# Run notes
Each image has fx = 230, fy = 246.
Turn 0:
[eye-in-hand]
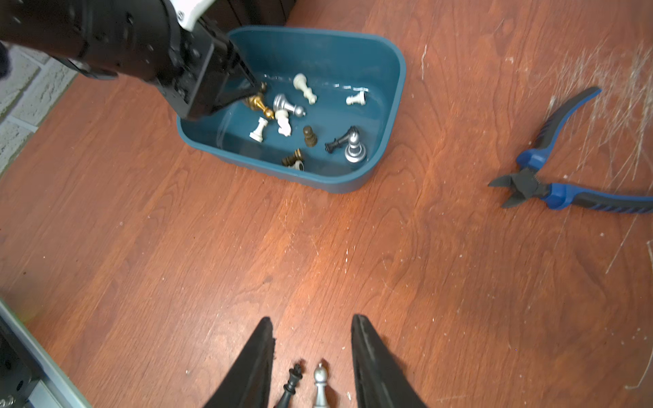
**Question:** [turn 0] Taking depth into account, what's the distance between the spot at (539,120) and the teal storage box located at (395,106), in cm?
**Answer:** about 17.1 cm

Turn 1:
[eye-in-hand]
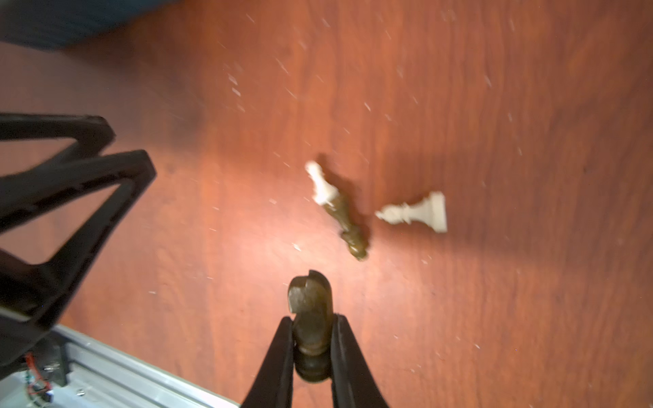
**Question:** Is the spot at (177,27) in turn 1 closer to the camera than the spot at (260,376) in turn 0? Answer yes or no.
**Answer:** no

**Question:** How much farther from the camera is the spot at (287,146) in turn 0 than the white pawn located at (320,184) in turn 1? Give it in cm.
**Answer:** 14.8 cm

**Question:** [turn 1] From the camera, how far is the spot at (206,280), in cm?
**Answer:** about 20.7 cm

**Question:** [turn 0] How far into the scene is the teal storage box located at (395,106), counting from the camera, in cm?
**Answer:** about 21.0 cm

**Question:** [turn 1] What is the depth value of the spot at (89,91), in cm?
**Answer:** about 21.7 cm

